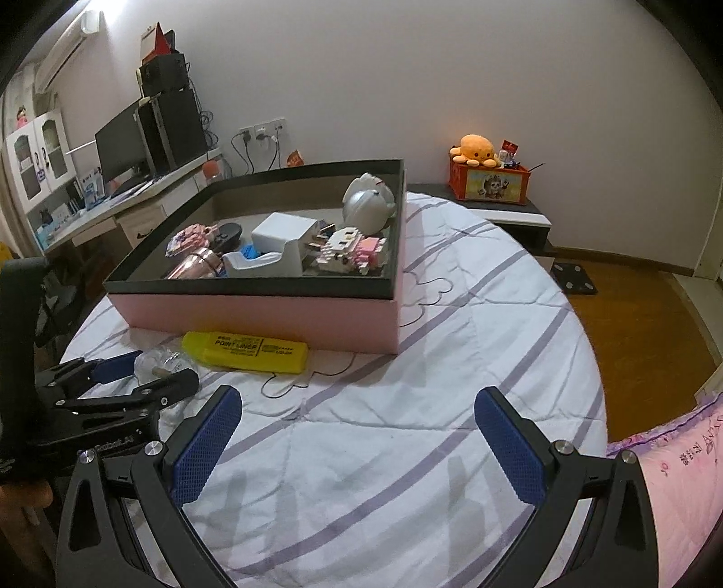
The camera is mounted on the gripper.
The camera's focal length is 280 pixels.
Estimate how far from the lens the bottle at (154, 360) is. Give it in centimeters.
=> It's about 16.3 cm away.
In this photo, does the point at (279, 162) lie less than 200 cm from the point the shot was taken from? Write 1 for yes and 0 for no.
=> 1
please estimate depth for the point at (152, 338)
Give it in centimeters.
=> The point at (152, 338) sits about 20.2 cm away.
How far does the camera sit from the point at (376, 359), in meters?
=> Roughly 0.167 m from the viewpoint.
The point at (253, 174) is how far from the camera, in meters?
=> Close to 0.326 m.
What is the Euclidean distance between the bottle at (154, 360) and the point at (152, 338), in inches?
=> Around 2.2 in, point to point.
